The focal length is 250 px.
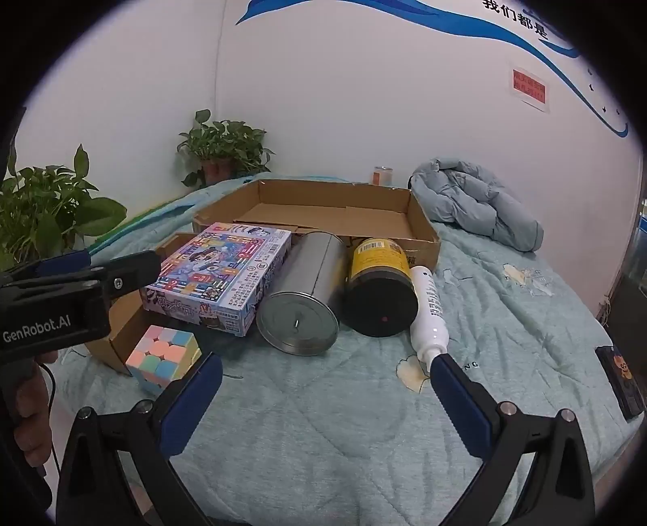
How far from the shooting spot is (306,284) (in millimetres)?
243

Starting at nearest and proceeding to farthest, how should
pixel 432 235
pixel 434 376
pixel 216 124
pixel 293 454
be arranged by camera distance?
pixel 434 376 → pixel 293 454 → pixel 432 235 → pixel 216 124

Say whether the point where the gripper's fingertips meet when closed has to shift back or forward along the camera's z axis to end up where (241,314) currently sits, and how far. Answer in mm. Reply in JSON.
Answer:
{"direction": "forward", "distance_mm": 73}

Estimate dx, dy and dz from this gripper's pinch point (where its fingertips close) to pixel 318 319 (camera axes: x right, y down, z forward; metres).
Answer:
(-0.006, 0.004, 0.107)

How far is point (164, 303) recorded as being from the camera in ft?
0.684

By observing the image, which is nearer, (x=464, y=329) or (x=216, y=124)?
(x=464, y=329)

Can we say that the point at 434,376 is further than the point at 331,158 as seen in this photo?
No

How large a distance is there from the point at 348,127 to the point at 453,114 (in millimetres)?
523

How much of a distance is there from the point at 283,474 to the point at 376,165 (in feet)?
4.031

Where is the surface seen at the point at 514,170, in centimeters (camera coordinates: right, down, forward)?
(98.4, -54.7, 91.4)

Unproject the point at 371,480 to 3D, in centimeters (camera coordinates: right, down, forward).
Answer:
(3.7, 15.6, 14.2)

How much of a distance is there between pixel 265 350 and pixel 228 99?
1.420m

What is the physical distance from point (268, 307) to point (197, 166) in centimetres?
128.9

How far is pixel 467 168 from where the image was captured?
0.628 m

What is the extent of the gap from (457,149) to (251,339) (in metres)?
1.218

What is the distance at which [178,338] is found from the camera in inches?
7.81

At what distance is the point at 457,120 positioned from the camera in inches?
35.06

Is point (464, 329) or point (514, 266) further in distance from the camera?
point (514, 266)

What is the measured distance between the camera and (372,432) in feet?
0.594

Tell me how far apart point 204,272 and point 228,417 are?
147 mm

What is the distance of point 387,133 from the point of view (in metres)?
1.020

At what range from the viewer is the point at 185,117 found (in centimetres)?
92.9

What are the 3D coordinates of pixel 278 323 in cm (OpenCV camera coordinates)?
(-4.5, 4.7, 24.3)

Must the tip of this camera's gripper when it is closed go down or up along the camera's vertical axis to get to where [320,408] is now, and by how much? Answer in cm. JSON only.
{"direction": "down", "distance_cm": 8.3}

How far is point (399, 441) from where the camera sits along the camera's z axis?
0.171m

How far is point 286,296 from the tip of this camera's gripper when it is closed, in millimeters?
106

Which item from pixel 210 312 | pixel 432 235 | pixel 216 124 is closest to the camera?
pixel 210 312
